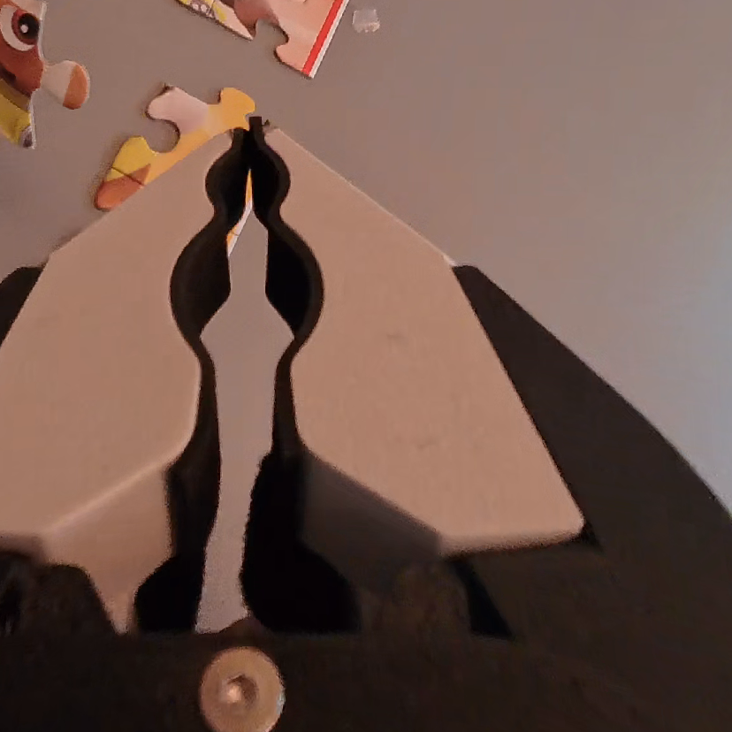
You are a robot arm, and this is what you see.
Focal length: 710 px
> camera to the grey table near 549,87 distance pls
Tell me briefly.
Around 0.262 metres.
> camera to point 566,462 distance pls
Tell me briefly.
Around 0.078 metres.
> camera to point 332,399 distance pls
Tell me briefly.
Around 0.080 metres.
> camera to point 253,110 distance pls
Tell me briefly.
Around 0.204 metres.
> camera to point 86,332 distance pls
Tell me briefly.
Around 0.081 metres.
